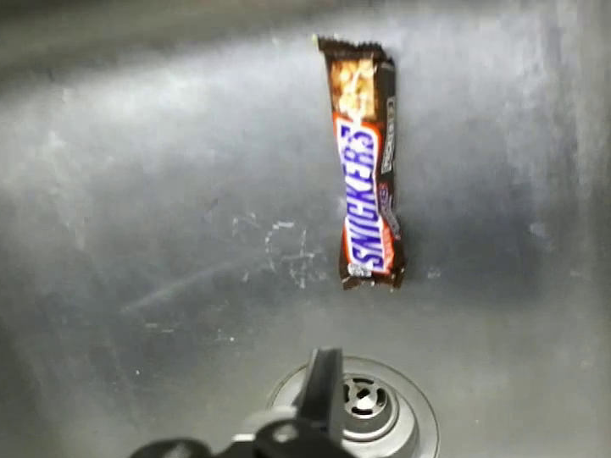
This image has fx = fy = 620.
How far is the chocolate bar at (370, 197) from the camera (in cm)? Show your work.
Real span ≈ 12.4 cm
Edges: (354, 43), (379, 282)
Apparent span = √((379 - 354)² + (282 - 43)²) = 240 px
Distance = focal length × real span / apparent span = 620 × 12.4 / 240 = 32.0 cm
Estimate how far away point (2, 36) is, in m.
0.32
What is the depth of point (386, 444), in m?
0.44
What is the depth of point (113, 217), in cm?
35.8
